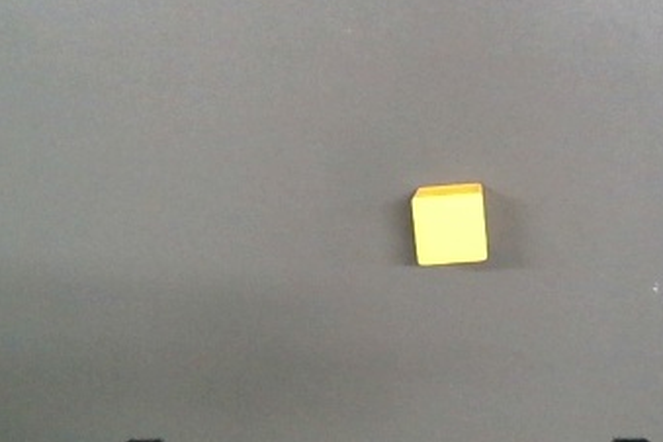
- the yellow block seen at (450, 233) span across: 0.05 m
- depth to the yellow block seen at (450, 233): 0.54 m
